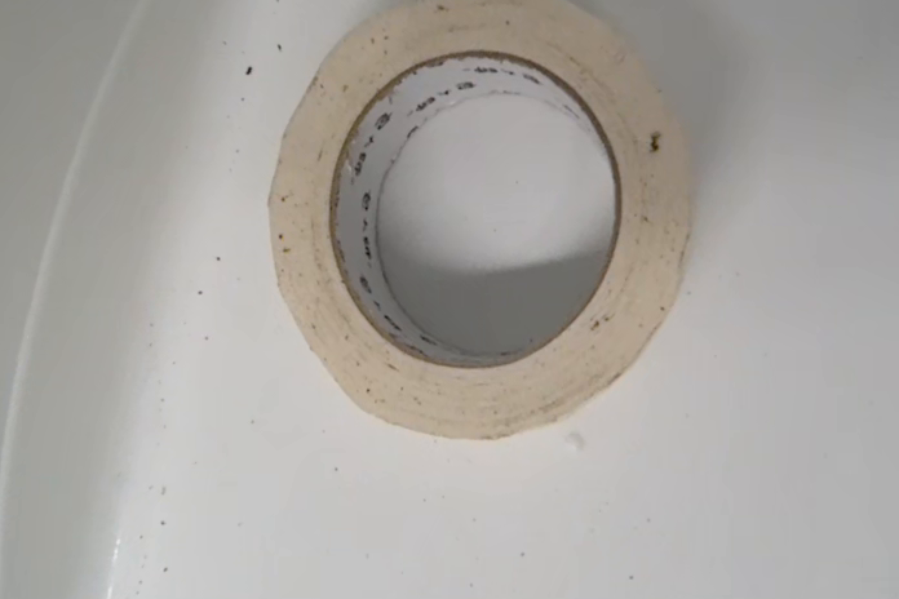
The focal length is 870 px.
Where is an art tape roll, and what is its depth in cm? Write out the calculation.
Position in the image: (470, 43)
Edge pixels: (363, 25), (594, 394)
Span in pixels = √((594 − 363)² + (394 − 25)²) = 435 px
Actual span ≈ 11.8 cm
Depth = focal length × actual span / span in pixels = 870 × 11.8 / 435 = 23.6 cm
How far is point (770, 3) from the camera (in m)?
0.263
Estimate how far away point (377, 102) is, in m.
0.251
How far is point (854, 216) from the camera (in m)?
0.255
